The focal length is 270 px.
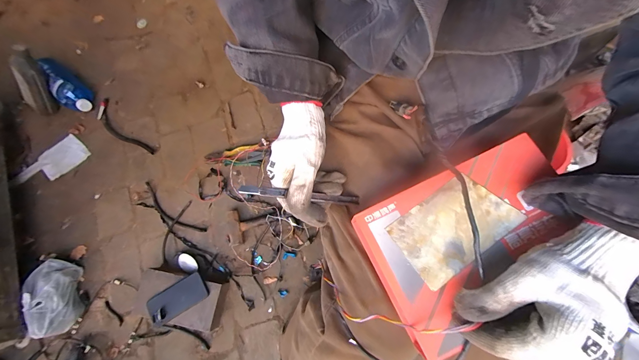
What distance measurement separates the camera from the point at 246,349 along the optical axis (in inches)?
28.30

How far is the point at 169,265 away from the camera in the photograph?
766mm

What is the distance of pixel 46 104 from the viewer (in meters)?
0.894

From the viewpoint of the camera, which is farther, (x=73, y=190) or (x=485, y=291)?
(x=73, y=190)

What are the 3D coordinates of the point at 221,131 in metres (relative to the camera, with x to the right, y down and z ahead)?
(-0.330, -0.164, 0.920)

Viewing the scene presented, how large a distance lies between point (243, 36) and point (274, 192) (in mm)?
188

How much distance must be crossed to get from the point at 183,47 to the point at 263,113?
16.62 inches

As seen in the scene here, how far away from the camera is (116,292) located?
0.760 meters

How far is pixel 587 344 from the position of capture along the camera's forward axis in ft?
0.616

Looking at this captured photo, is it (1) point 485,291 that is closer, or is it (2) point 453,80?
(1) point 485,291

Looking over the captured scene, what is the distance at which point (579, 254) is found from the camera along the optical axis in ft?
0.706

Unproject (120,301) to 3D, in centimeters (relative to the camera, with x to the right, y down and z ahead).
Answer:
(-55.3, 33.5, 75.7)

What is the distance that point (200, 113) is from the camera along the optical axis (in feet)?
3.091

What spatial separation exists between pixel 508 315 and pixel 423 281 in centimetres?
6.9

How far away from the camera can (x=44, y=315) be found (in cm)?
66.7

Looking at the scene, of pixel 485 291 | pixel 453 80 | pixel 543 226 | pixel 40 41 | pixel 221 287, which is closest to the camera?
pixel 485 291

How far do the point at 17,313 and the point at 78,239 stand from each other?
20.6cm

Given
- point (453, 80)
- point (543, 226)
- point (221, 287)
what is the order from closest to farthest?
point (543, 226) → point (453, 80) → point (221, 287)

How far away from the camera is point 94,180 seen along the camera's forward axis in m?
0.869

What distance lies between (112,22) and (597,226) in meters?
1.486

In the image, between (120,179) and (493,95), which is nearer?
(493,95)

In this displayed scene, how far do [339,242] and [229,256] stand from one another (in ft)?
1.766

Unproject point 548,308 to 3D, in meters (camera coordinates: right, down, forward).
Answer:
(0.173, 0.097, 0.206)
